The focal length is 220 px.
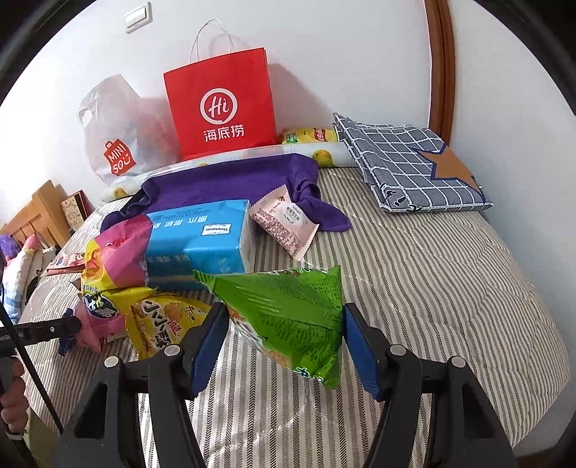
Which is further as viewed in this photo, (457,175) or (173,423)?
(457,175)

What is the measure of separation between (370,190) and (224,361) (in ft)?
1.127

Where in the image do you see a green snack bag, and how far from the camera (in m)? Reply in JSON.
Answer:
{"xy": [291, 316], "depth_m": 0.092}

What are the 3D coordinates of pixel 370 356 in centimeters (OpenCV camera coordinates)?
(3.2, 3.9, 7.0)

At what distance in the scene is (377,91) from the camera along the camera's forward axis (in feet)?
1.448

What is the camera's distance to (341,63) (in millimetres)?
395

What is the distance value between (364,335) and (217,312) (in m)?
0.065

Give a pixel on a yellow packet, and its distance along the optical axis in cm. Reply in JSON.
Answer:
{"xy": [161, 320], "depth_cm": 14.4}

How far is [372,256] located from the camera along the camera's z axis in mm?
238

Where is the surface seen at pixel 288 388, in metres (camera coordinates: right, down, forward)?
(0.003, 0.103, 0.141)

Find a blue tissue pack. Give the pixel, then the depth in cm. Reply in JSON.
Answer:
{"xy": [202, 241], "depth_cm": 18.8}

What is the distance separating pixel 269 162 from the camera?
0.416 metres

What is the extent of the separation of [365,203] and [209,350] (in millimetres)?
316

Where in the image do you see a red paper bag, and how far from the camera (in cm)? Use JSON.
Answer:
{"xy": [220, 108], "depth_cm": 38.9}

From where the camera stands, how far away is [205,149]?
458 mm

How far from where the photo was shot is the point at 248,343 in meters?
0.171

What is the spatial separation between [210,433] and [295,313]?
124 millimetres

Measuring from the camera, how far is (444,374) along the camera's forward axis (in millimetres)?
57

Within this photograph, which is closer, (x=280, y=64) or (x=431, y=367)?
(x=431, y=367)

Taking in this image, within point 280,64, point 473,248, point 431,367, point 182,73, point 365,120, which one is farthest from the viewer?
point 365,120

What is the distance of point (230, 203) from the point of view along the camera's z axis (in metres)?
0.232
